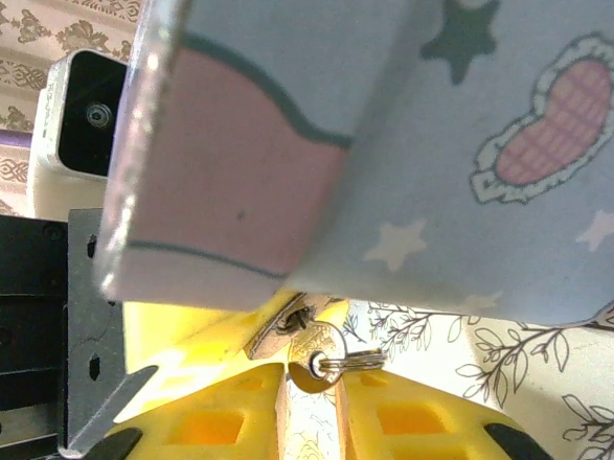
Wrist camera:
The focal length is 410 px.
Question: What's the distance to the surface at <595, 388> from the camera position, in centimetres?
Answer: About 7.2 centimetres

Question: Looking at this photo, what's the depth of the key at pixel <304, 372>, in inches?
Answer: About 3.4 inches

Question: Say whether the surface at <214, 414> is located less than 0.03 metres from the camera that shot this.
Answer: No

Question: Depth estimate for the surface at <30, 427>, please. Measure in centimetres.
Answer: About 10.8 centimetres

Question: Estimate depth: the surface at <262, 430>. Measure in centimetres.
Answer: About 6.4 centimetres

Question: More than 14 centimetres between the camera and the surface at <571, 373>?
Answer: No

